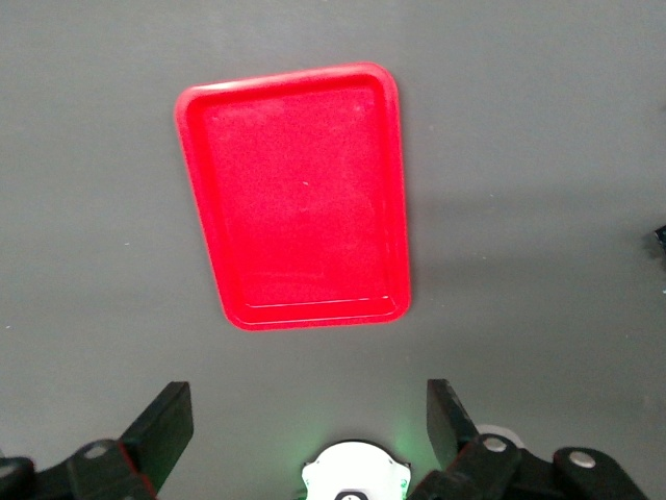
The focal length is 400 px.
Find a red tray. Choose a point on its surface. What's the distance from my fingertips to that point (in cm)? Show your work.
Where the fingertips would meet: pixel (310, 407), depth ≈ 16.4 cm
Red tray: pixel (296, 199), depth ≈ 53.3 cm
Forward = object depth − fingertip depth = 53.3 − 16.4 = 36.9 cm
Right of the fingertips ≈ -4.3 cm
Down from the fingertips ≈ -13.5 cm
Distance = √(forward² + right² + down²) = √(36.9² + (-4.3)² + (-13.5)²) = 39.5 cm
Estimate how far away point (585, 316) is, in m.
0.562
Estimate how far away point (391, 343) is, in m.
0.602
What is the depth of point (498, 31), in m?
0.446
